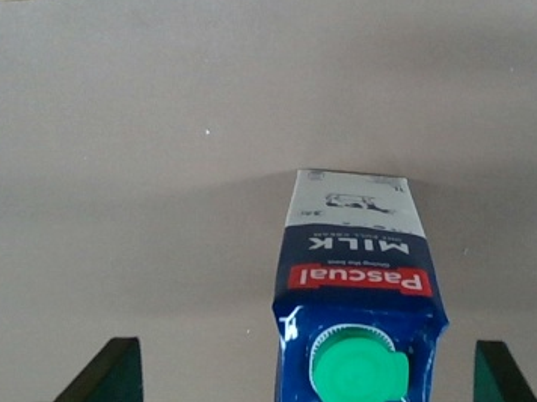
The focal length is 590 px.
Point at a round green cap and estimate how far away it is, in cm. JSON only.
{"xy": [358, 375], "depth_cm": 21.4}
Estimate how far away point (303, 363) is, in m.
0.220
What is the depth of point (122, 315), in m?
0.429
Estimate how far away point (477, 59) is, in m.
0.384
